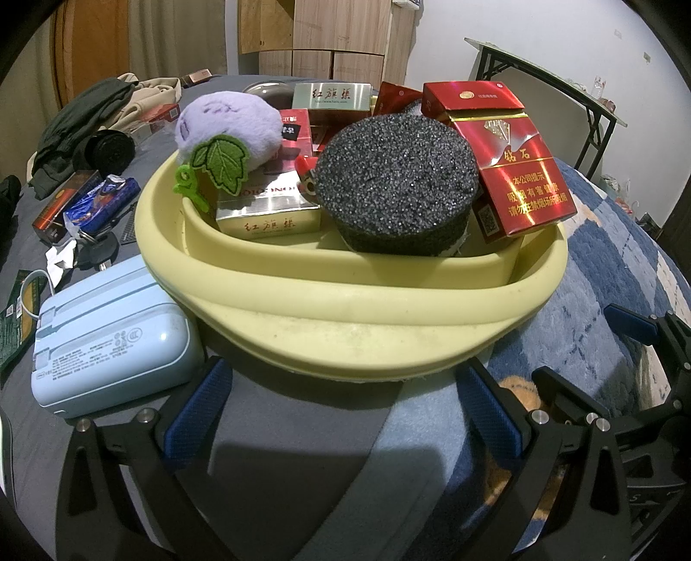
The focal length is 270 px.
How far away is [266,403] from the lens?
124mm

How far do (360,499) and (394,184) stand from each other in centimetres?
14.4

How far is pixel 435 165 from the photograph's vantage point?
0.10 meters

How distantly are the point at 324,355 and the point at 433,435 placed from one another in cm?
8.9

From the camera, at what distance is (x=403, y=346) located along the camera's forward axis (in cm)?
8.1

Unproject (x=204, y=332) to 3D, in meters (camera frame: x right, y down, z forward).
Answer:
(-0.083, 0.025, 0.140)

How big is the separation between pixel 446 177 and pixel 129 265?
0.18 m

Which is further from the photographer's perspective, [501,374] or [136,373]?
[501,374]

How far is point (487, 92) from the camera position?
0.339 feet

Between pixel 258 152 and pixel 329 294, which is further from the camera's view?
pixel 258 152

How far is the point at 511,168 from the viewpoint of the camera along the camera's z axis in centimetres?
10.3

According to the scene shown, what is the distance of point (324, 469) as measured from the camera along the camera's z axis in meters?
0.11

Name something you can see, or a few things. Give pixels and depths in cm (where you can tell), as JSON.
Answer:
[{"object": "pale blue power bank", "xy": [108, 341]}, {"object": "purple plush", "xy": [225, 125], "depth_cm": 11.1}, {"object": "gold box", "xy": [268, 216]}, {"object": "red cigarette pack", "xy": [514, 168], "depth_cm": 10.3}, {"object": "black sponge", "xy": [395, 194], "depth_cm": 10.2}, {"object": "yellow basin", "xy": [346, 311], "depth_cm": 8.3}]

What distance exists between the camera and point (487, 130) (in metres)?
0.10

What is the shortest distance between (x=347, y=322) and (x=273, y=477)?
9.0cm

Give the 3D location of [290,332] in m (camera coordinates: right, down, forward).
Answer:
(-0.017, 0.013, 0.081)

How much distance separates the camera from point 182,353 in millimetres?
105
